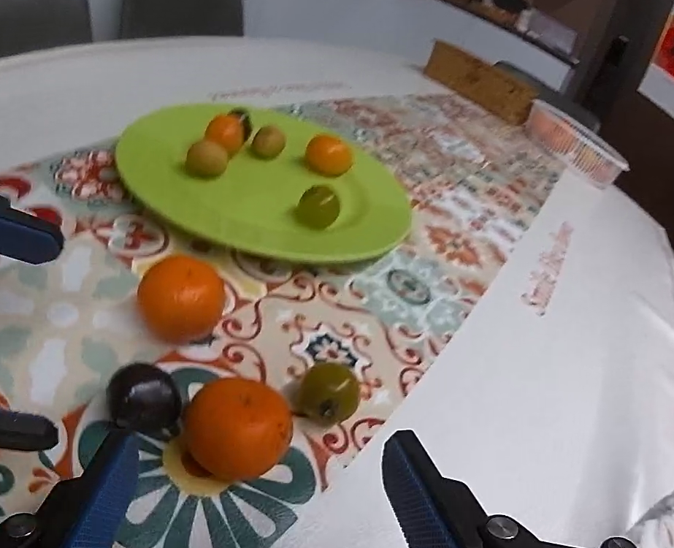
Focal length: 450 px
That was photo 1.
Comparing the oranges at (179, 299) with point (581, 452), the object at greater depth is point (581, 452).
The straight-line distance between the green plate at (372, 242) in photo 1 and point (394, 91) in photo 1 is 21.4 in.
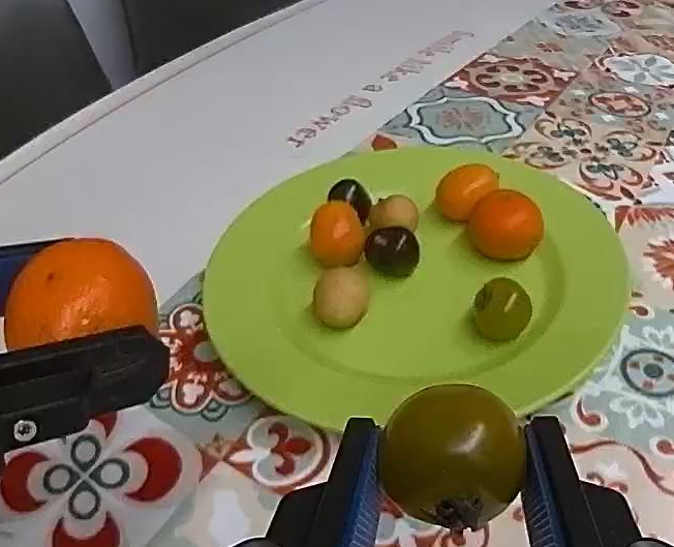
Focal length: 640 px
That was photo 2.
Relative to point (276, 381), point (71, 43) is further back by 23.0 in.
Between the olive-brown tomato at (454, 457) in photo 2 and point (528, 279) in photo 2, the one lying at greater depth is point (528, 279) in photo 2.
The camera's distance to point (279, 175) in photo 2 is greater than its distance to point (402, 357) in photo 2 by 5.7 in.
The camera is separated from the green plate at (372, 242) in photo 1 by 11.1 in.
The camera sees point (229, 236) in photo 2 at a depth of 14.1 in.
